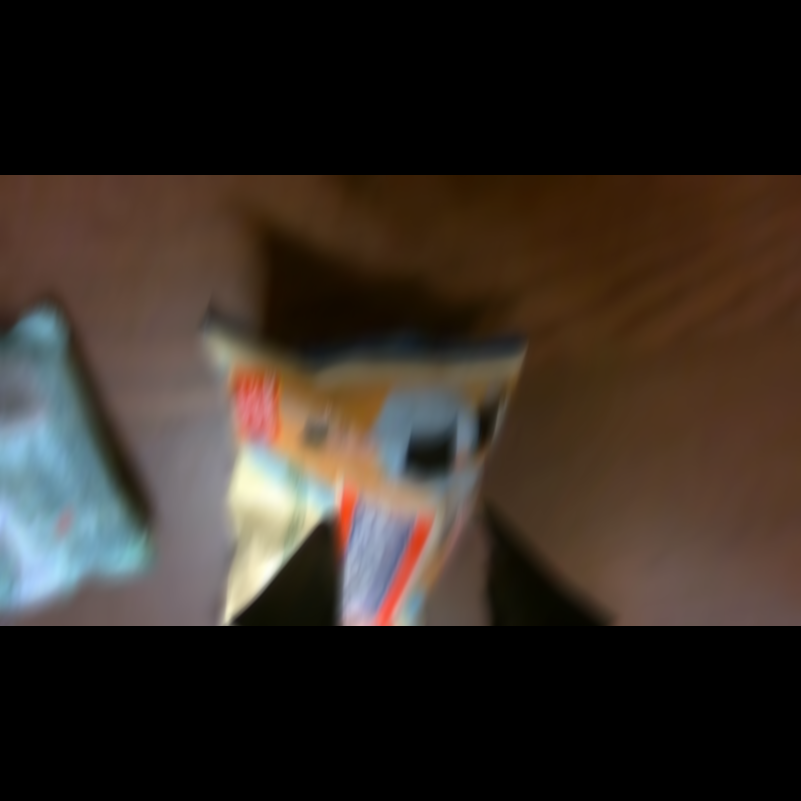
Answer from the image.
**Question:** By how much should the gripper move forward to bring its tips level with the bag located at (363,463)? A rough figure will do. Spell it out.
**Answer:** Four centimetres

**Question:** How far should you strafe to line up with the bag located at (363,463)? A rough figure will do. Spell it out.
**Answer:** Left: one centimetre

